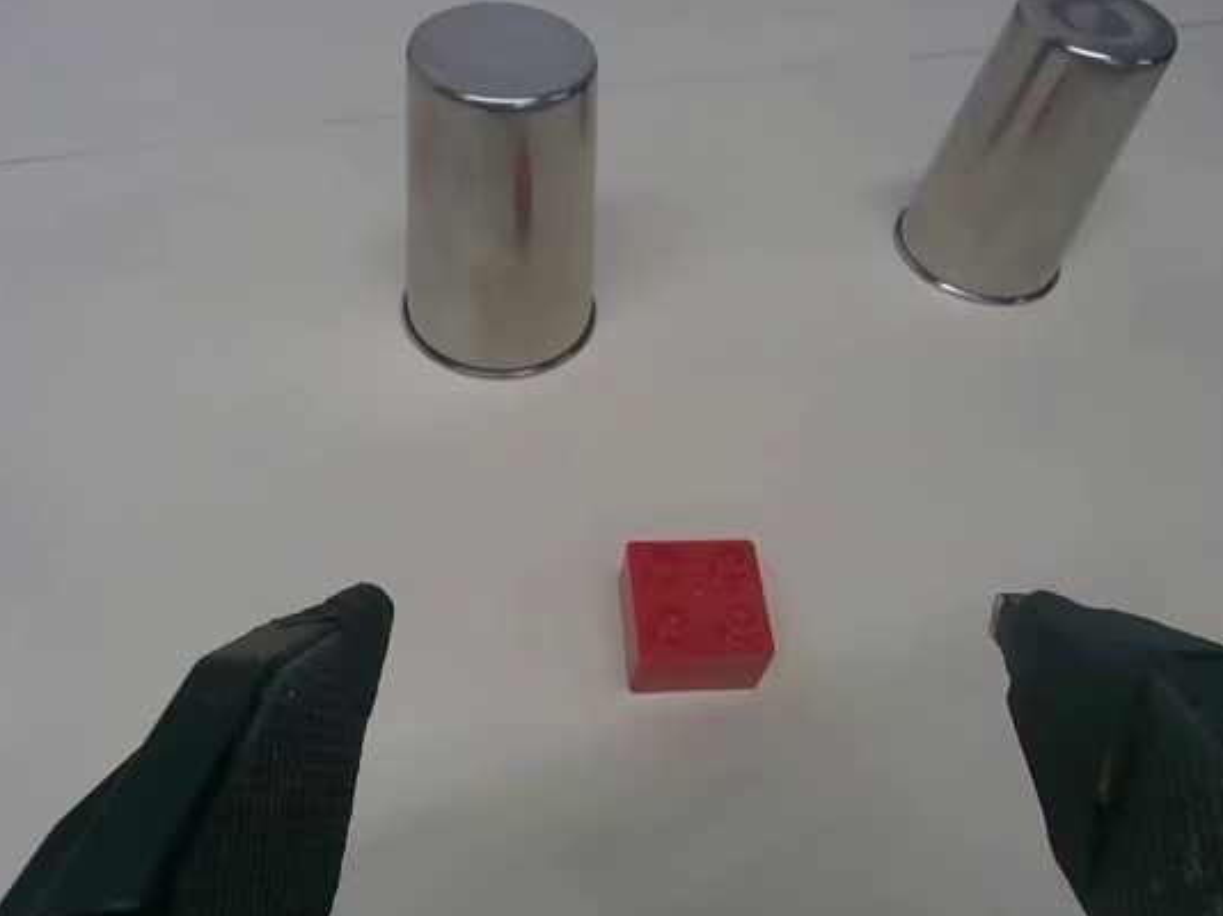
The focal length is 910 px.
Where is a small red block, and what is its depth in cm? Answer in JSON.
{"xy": [697, 612], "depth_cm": 20.3}
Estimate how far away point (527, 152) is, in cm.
21.6
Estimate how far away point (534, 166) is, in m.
0.22
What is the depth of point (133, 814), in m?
0.06
